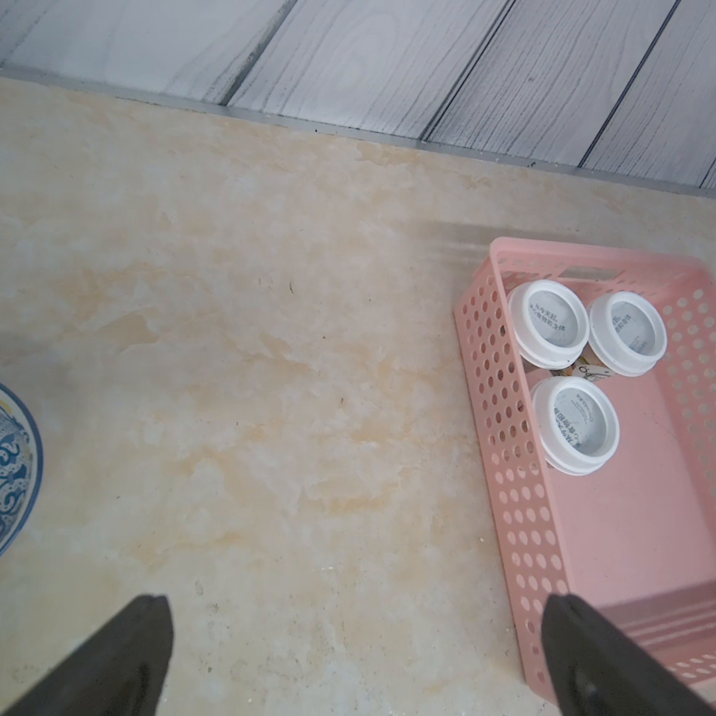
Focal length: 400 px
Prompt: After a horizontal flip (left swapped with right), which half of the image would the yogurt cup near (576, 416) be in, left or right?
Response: left

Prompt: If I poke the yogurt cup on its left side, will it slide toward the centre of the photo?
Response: no

